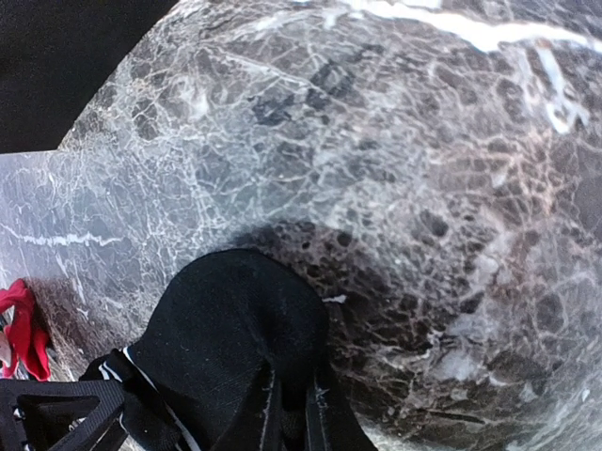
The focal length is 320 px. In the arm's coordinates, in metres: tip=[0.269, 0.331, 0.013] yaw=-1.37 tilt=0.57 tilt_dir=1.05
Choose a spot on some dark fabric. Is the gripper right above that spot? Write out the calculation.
Dark fabric: at (61, 46)
Spot straight below the gripper: (299, 381)
Error right in the picture ≈ -0.076 m
Error up in the picture ≈ 0.119 m
Picture right, in the arm's axes = (cos(yaw), sin(yaw)) = (cos(-1.37), sin(-1.37)) = (0.199, -0.980)
Picture up, in the arm's axes = (-sin(yaw), cos(yaw)) = (0.980, 0.199)
Move = error right × picture right + error up × picture up = -0.076 × (0.199, -0.980) + 0.119 × (0.980, 0.199) = (0.101, 0.098) m
New position = tip + move = (0.269, 0.331) + (0.101, 0.098) = (0.370, 0.429) m
Length of the move = √(0.101² + 0.098²) = 0.141 m
Lined up (within 0.02 m)? 0.141 ≥ 0.02, so no
